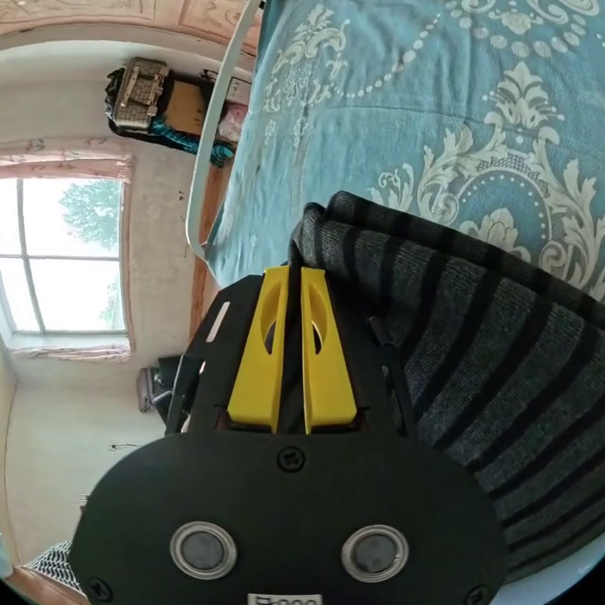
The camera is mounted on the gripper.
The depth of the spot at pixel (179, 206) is 2.63 m.
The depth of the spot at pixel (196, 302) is 3.48 m.
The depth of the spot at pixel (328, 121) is 0.31 m.
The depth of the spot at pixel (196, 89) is 1.39 m.
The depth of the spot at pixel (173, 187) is 2.45 m.
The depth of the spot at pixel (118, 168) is 1.90 m.
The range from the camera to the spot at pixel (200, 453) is 0.05 m.
